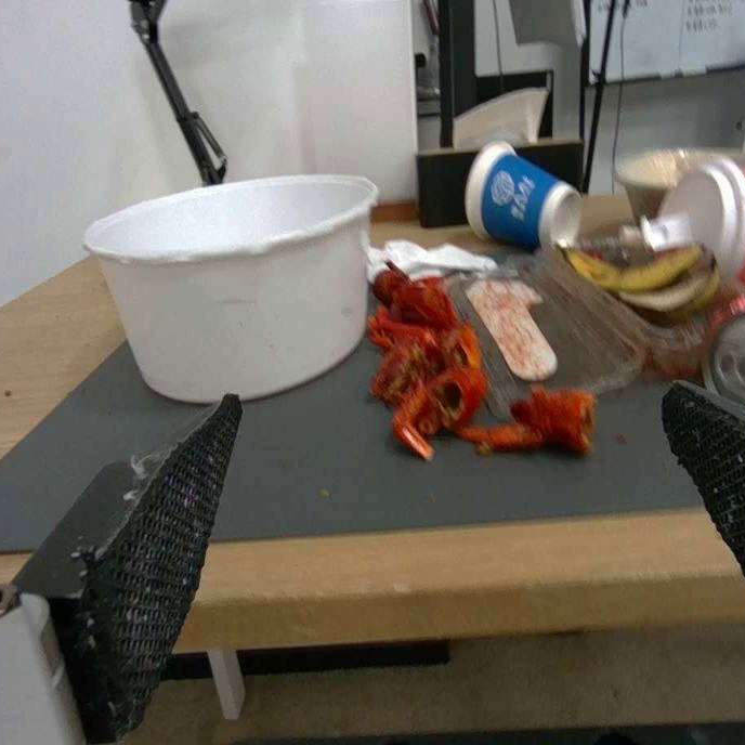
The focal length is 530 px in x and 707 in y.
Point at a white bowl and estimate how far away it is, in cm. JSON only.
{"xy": [238, 286], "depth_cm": 32.9}
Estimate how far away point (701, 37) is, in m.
2.366
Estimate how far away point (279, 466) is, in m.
0.308
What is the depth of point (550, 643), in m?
1.193
